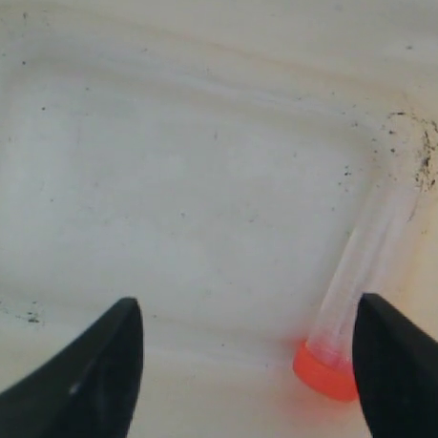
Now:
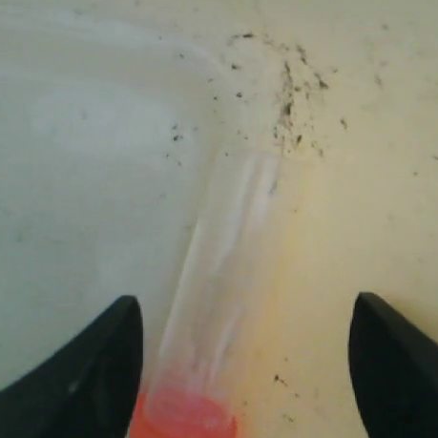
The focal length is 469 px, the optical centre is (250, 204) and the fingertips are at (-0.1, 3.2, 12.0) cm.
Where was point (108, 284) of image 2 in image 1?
[293, 260]
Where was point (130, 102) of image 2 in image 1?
[320, 149]
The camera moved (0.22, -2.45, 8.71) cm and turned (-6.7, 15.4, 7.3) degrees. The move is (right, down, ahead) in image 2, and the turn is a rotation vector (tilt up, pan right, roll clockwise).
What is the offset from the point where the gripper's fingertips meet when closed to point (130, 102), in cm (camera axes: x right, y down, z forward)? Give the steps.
In image 1: (320, 149)
Lens distortion: small
Corrected for the turn = (320, 149) rotated by (6.7, -15.4, -7.3) degrees = (182, 92)
Shift in x = 182 - 130 = 52 px
Pixels from centre = 182 - 250 = -68 px
Depth = (focal length × move right - pixels from centre × move ahead) / shift = (469 × 0.22 - (-68) × 8.71) / 52 = (103.18 - (-592.28)) / 52 = 695.46 / 52 = 13.4 cm
Right of the camera = (x - centre x) × depth / focal length = (130 - 250) × 13.4 / 469 = -3.4 cm
Down from the camera = (y - centre y) × depth / focal length = (102 - 204) × 13.4 / 469 = -2.9 cm
Offset = (right, down, depth) - fingertips = (-3.4, -2.9, 13.4) - (-0.1, 3.2, 12.0) = (-3.3, -6.1, 1.4) cm
Between the fingers? no
